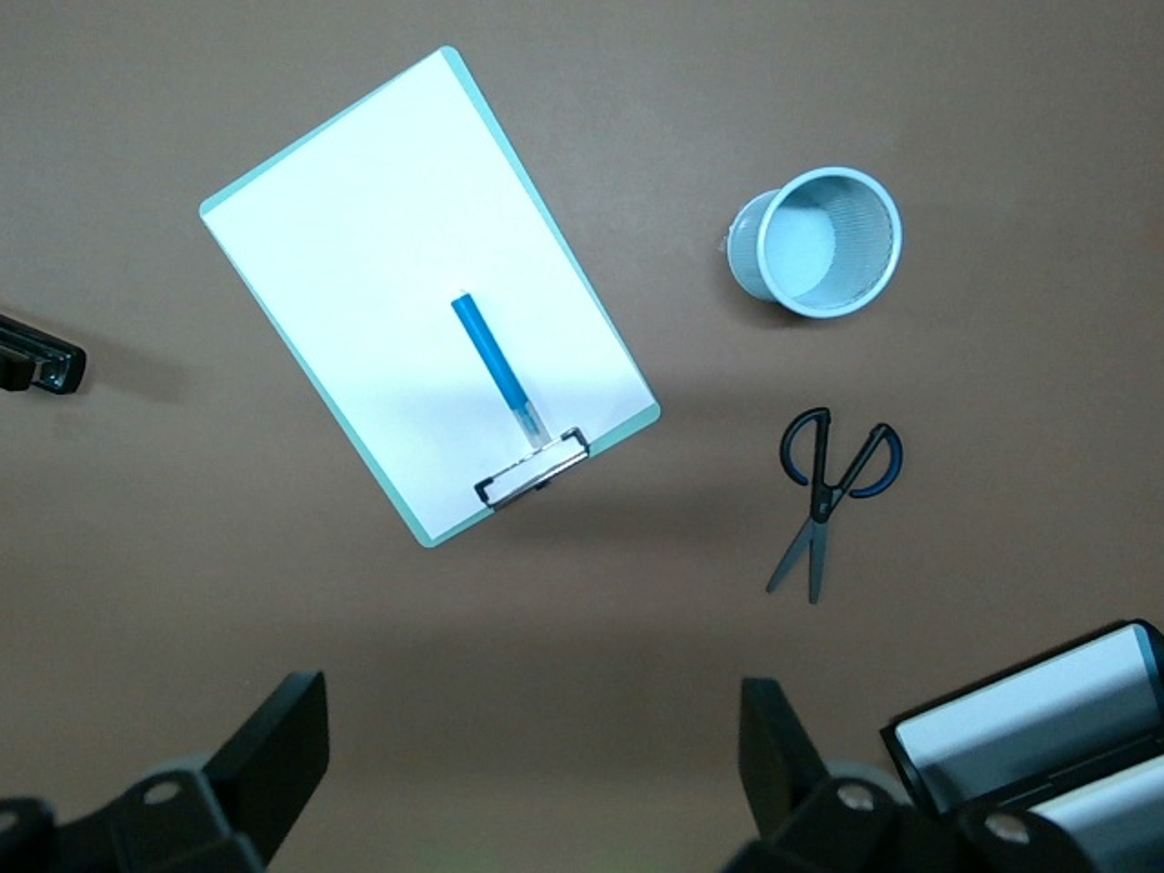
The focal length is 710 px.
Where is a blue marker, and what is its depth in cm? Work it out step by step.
Position in the image: (466, 310)
Opposite edges: (460, 299), (543, 446)
Apparent size = √((543 − 460)² + (446 − 299)²) = 169 px
Real size ≈ 12.8 cm
Depth = focal length × real size ÷ apparent size = 710 × 12.8 ÷ 169 = 53.8 cm
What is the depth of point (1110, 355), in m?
0.548
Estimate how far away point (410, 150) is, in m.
0.508
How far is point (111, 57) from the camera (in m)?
0.493
